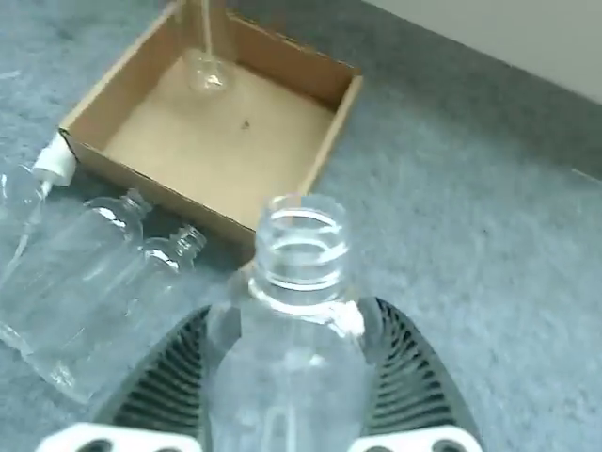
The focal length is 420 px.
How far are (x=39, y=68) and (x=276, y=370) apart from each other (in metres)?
0.345

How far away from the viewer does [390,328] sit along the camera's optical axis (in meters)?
0.105

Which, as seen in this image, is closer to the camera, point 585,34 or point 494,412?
point 494,412

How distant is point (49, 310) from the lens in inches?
10.07

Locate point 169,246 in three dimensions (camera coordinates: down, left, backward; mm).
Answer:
(12, 90, -268)

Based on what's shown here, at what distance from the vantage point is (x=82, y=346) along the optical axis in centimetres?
25.0

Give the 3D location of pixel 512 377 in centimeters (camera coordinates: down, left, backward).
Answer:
(10.1, -13.5, -28.6)

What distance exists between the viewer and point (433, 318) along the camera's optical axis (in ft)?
0.968

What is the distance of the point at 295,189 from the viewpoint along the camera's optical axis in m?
0.321

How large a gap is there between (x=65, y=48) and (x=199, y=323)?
13.14 inches

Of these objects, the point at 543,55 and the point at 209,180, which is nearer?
the point at 209,180

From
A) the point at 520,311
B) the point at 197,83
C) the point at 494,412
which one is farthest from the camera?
the point at 197,83

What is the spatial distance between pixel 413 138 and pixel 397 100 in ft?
0.137

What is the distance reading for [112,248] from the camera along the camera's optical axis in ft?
0.915

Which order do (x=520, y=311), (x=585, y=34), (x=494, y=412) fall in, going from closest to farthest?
(x=494, y=412)
(x=520, y=311)
(x=585, y=34)

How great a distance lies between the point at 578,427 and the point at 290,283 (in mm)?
280

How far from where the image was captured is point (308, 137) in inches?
13.49

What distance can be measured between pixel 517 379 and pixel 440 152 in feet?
0.604

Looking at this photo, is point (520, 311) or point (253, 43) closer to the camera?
point (520, 311)

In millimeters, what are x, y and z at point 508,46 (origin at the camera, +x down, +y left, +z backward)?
(-172, -189, -408)

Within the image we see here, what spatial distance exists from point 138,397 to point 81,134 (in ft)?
0.810

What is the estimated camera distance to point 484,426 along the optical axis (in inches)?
10.59

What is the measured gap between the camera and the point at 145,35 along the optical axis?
306 mm
